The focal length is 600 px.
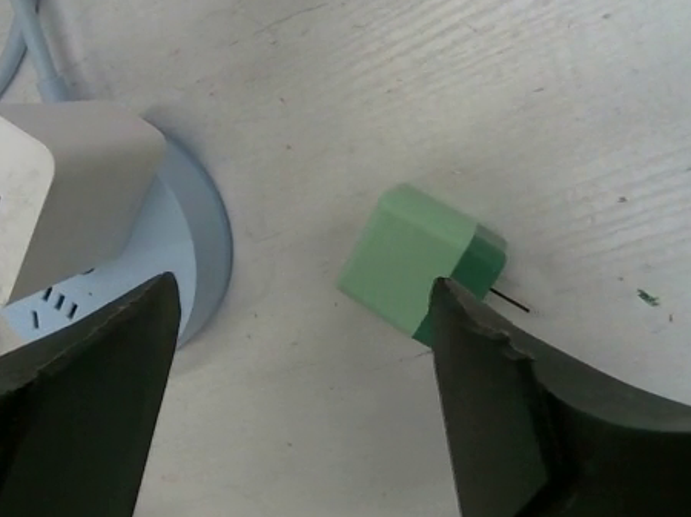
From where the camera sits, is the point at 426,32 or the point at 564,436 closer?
the point at 564,436

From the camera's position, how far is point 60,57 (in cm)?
23.7

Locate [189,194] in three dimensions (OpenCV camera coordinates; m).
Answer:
(-0.057, -0.023, 0.215)

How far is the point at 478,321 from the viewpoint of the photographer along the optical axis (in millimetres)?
116

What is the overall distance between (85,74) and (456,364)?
0.630 feet

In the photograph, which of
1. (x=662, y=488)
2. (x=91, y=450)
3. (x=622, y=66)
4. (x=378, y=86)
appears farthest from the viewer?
(x=378, y=86)

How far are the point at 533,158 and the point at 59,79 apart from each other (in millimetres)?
179

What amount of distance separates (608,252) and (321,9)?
129 mm

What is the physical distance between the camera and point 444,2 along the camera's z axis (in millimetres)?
195

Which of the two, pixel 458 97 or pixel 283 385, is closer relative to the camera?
pixel 458 97

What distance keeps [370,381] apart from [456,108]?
4.30 inches

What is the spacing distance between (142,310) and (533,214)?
13.6 cm

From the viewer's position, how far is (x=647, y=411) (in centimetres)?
7.2

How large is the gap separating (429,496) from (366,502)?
2.7 cm

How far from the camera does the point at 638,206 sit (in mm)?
197

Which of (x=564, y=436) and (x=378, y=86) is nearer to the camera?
(x=564, y=436)

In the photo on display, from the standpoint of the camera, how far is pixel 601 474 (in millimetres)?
65

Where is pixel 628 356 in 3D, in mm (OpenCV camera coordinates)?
(98, 34, 211)

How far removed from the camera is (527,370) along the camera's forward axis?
0.090 m

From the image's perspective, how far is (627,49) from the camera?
0.608ft

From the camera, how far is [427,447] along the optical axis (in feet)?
0.791

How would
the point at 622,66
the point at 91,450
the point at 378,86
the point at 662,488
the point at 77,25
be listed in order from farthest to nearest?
the point at 77,25 > the point at 378,86 > the point at 622,66 > the point at 91,450 > the point at 662,488

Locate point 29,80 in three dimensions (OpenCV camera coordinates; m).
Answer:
(-0.133, -0.075, 0.244)
